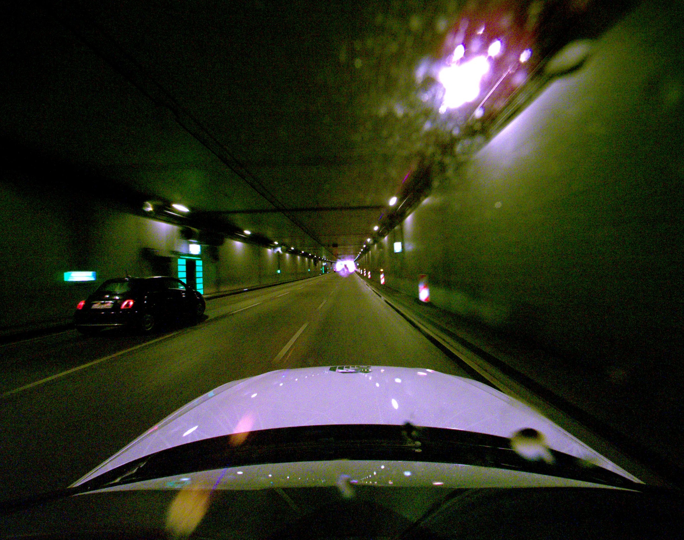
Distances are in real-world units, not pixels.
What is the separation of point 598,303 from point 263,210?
14708 mm

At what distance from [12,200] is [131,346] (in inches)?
240

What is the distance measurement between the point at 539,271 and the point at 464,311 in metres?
3.02

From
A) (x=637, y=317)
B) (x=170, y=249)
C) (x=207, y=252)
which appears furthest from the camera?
(x=207, y=252)

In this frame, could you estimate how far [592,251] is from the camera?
334 cm

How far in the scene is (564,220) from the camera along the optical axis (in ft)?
12.3

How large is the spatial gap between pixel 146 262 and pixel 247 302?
4736mm

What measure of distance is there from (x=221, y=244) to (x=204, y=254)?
1.24 meters

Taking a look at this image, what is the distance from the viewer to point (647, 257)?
8.95 feet

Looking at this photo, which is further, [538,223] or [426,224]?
[426,224]

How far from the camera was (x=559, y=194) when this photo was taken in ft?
12.6

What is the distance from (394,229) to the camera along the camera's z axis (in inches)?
701

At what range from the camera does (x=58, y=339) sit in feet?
19.1

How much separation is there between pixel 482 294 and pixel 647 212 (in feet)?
11.9

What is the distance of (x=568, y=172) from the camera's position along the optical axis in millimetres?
3664

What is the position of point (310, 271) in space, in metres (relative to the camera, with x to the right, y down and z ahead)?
(-8.49, 0.84, 60.60)

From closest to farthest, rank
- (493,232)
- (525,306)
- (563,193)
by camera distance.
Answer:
(563,193) → (525,306) → (493,232)

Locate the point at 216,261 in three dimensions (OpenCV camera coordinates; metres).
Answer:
(-9.12, -0.48, 17.93)

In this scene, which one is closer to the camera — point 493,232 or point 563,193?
point 563,193

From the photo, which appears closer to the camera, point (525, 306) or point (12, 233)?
point (525, 306)

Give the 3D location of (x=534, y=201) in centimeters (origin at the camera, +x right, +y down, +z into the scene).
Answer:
(318, -113, 435)

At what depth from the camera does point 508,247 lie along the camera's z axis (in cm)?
509

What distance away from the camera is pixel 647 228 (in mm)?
2717
